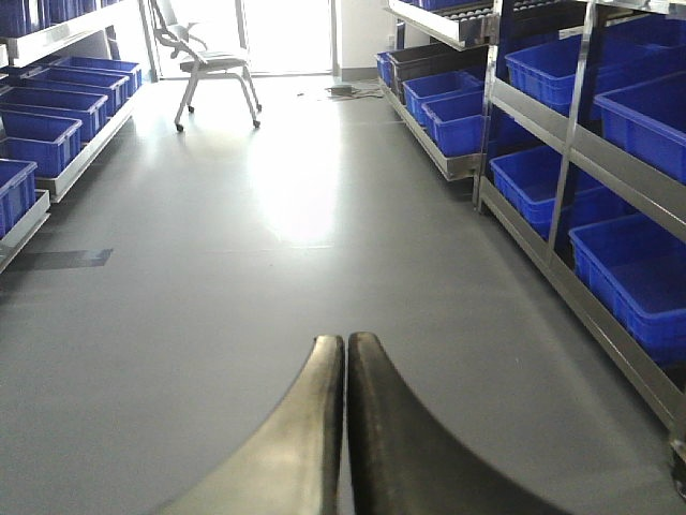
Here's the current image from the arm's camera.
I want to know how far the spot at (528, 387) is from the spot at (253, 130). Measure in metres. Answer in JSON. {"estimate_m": 2.676}
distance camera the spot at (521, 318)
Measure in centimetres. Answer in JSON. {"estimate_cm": 168.8}
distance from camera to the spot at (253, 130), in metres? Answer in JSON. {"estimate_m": 3.583}
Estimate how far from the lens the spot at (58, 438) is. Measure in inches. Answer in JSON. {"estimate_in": 51.9}
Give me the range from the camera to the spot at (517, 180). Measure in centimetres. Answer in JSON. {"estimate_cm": 205.9}
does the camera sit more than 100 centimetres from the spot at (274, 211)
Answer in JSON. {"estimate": true}
